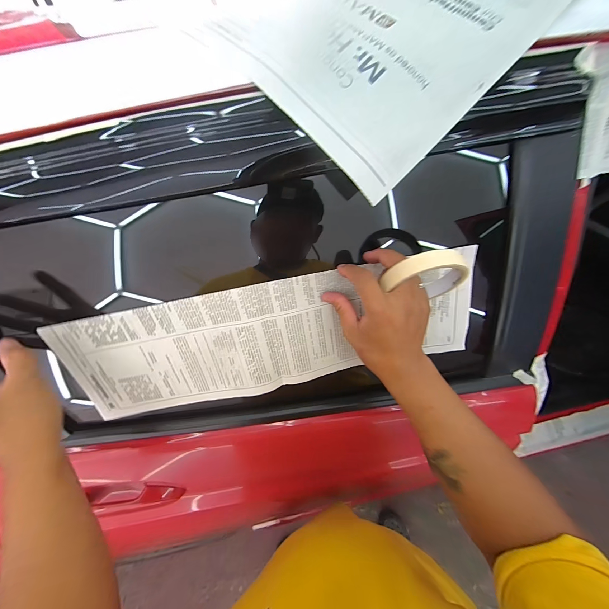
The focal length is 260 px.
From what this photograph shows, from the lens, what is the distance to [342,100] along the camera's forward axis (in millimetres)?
241

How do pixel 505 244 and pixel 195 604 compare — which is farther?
pixel 195 604

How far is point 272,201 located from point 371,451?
0.902 meters

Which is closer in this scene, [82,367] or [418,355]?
[418,355]

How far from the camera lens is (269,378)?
0.371m

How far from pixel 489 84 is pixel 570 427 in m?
1.365

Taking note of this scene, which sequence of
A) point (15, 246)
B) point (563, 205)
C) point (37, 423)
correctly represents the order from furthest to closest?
point (15, 246), point (563, 205), point (37, 423)

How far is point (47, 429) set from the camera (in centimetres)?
28.6

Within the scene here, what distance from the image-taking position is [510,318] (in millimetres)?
394

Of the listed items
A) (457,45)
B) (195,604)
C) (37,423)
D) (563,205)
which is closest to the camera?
(457,45)

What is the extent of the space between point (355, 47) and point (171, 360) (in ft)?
1.312

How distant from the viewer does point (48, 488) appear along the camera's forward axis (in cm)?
28.3

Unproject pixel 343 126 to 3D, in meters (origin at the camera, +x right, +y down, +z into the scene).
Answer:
(0.036, -0.163, 0.241)

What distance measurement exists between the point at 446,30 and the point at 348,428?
3.399ft

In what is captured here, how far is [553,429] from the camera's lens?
1060 millimetres

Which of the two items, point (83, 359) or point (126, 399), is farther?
point (126, 399)

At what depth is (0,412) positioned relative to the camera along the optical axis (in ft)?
0.828

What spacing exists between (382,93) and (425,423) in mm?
338

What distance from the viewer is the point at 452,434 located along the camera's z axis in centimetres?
29.2

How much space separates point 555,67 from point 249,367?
18.42 inches

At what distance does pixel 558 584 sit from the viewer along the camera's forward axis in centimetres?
22.4

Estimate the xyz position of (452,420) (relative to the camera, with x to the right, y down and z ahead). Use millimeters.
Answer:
(164, 129, 294)

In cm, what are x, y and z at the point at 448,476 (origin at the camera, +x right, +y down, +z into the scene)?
(16.1, 19.2, 29.5)
